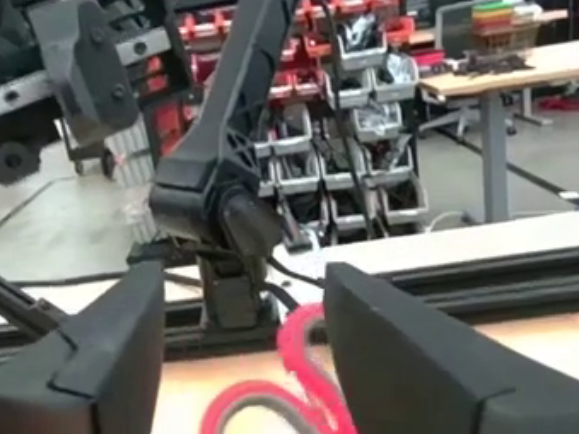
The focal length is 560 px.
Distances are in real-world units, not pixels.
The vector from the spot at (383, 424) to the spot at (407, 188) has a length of 207 cm.
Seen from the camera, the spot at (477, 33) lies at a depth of 242 cm.
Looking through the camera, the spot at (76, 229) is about 316 cm away.
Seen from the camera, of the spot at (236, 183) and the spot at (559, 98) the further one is the spot at (559, 98).
